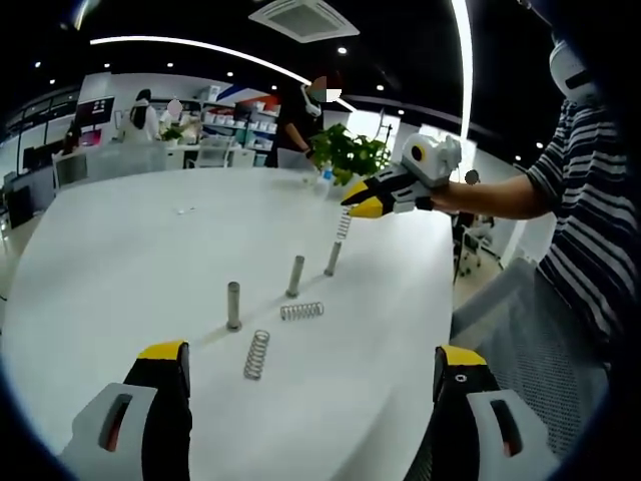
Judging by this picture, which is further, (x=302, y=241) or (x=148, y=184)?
(x=148, y=184)

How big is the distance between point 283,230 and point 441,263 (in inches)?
17.01

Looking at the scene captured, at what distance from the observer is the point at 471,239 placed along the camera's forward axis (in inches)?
107.67

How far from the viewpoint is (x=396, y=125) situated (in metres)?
4.363

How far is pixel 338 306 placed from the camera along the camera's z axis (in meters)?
0.279

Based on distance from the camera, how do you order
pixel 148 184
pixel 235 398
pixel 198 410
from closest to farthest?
pixel 198 410 < pixel 235 398 < pixel 148 184

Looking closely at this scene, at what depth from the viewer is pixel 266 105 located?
433.3cm

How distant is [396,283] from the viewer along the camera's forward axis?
36.8 cm

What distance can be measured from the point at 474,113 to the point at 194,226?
4.829 meters

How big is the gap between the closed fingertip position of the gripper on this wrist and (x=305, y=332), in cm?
11.8

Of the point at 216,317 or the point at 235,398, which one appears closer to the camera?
the point at 235,398

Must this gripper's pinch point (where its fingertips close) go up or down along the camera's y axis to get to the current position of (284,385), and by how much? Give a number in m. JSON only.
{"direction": "down", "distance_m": 0.065}

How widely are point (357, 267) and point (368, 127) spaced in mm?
5610

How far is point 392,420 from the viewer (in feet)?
0.454

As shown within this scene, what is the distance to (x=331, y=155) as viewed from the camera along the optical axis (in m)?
0.874

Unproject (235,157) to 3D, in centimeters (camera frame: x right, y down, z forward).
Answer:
(-121.0, -134.9, 280.1)

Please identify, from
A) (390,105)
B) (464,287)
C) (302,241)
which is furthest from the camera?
(390,105)

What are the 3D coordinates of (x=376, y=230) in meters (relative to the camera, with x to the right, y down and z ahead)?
(0.178, -0.051, 0.617)

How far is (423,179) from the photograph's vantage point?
27.6 centimetres

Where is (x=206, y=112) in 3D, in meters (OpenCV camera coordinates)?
(-2.458, -3.026, 3.551)

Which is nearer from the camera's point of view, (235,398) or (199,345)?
(235,398)

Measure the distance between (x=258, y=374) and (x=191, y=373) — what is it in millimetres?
63

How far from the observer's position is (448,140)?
23.2 centimetres

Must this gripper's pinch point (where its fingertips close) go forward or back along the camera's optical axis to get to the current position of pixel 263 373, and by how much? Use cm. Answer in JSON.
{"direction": "forward", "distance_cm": 5.1}

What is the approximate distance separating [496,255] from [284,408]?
210.52 inches

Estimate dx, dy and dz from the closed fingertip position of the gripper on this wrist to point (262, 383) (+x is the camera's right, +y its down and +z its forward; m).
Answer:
(-0.051, 0.062, 0.041)

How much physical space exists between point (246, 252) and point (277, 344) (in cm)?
19.1
